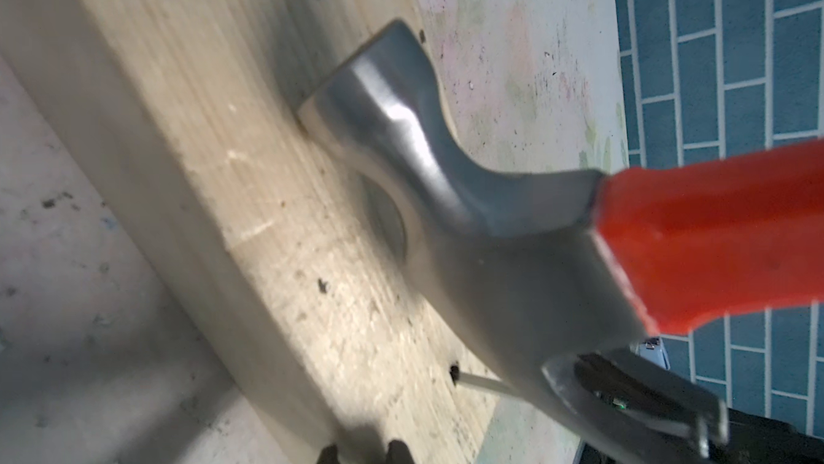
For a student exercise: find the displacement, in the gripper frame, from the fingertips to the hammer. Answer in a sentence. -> Using the gripper's own axes, the move from the fingertips to the hammer is 4.8 cm right, 6.2 cm up and 1.3 cm back.
